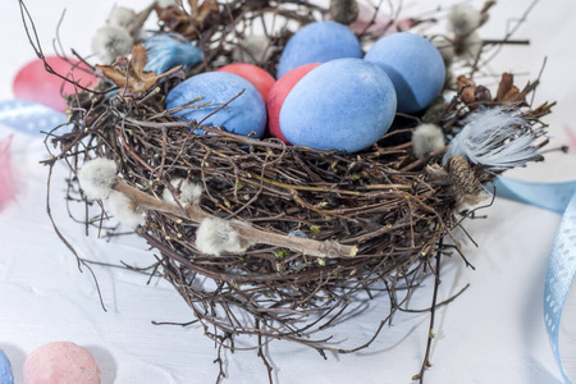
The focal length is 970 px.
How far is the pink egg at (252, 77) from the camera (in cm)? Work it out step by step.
Edges: (217, 69), (266, 101)
True span ≈ 3.1 cm
Apparent span = √((266 - 217)² + (101 - 69)²) = 59 px
Distance = focal length × true span / apparent span = 970 × 3.1 / 59 = 51.0 cm
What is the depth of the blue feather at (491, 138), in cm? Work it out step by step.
Edges: (447, 146), (541, 155)
True span ≈ 4.6 cm
Apparent span = √((541 - 447)² + (155 - 146)²) = 94 px
Distance = focal length × true span / apparent span = 970 × 4.6 / 94 = 47.5 cm
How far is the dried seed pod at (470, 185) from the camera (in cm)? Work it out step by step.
Edges: (454, 155), (474, 205)
True span ≈ 2.5 cm
Apparent span = √((474 - 454)² + (205 - 155)²) = 54 px
Distance = focal length × true span / apparent span = 970 × 2.5 / 54 = 44.9 cm
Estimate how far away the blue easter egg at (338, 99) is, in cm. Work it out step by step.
Edges: (280, 110), (396, 110)
True span ≈ 5.5 cm
Apparent span = 396 - 280 = 116 px
Distance = focal length × true span / apparent span = 970 × 5.5 / 116 = 46.0 cm
